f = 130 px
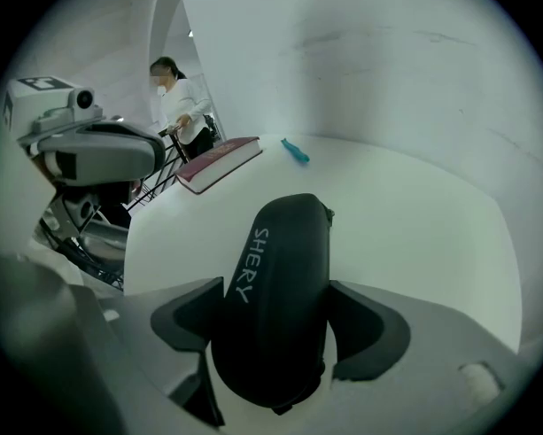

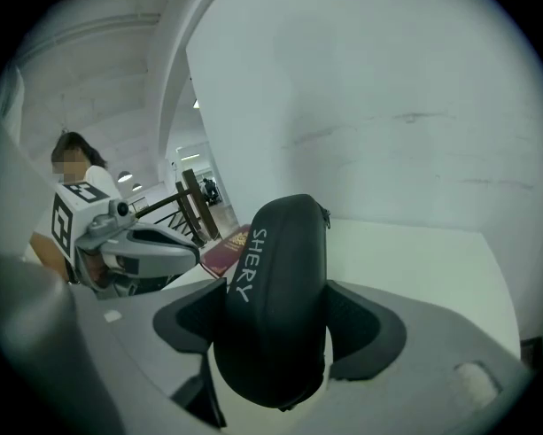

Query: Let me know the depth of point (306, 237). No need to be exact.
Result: ~4 inches
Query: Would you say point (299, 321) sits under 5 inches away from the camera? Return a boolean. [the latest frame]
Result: true
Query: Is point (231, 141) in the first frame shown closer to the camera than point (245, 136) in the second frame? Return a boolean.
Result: true
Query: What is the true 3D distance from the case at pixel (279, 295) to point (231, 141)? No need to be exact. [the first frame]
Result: ~17 inches
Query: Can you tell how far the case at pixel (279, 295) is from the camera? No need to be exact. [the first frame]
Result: ~3 inches
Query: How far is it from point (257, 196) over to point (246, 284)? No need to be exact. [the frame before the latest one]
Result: ~6 inches
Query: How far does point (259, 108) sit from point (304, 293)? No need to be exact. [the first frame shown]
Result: ~24 inches
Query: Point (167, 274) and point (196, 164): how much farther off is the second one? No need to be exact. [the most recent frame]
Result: ~156 inches
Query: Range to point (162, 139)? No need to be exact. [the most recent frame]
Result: ~91 inches
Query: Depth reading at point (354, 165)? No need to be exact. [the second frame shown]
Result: ~13 inches
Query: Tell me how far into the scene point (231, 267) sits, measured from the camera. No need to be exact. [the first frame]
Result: ~6 inches
